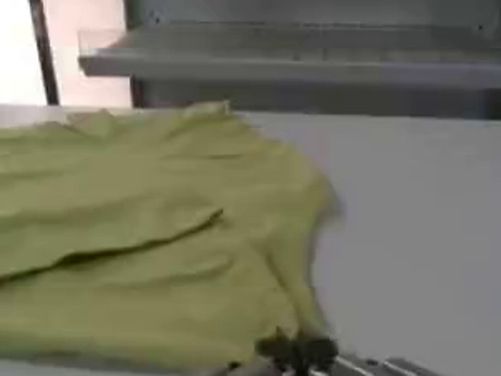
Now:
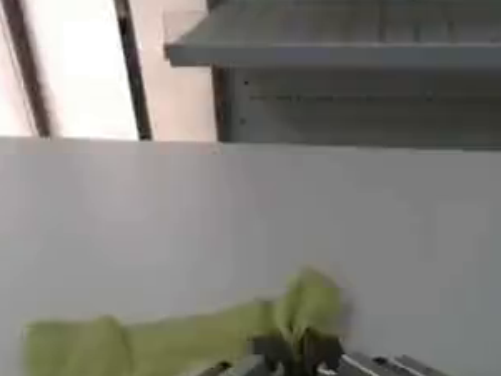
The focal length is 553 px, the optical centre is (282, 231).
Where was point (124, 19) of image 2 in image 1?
[40, 31]
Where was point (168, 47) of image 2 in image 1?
[84, 59]
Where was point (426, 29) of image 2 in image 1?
[303, 51]
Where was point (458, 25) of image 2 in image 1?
[330, 50]
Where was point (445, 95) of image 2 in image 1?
[333, 113]
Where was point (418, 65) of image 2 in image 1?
[291, 79]
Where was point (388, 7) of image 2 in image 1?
[278, 35]
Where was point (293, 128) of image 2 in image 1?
hidden
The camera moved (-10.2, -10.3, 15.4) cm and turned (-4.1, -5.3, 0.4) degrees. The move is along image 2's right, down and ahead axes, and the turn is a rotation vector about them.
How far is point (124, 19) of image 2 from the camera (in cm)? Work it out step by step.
In image 1: (40, 31)
Lens distortion: small
With the camera's turn undone = (40, 31) rotated by (4.1, 5.3, -0.4) degrees = (91, -5)
Parallax in x = 91 - 124 = -33 px
Pixels from centre = 91 - 282 = -191 px
Depth = (focal length * move right - pixels from centre * move ahead) / parallax = (553 * (-10.2) - (-191) * 15.4) / (-33) = (-5640.6 - (-2941.4)) / (-33) = -2699.2 / (-33) = 81.8 cm
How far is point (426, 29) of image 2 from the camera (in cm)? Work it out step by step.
In image 1: (303, 51)
Lens distortion: small
With the camera's turn undone = (303, 51) rotated by (4.1, 5.3, -0.4) degrees = (354, 4)
Parallax in x = 354 - 426 = -72 px
Pixels from centre = 354 - 282 = 72 px
Depth = (focal length * move right - pixels from centre * move ahead) / parallax = (553 * (-10.2) - 72 * 15.4) / (-72) = (-5640.6 - 1108.8) / (-72) = -6749.4 / (-72) = 93.7 cm
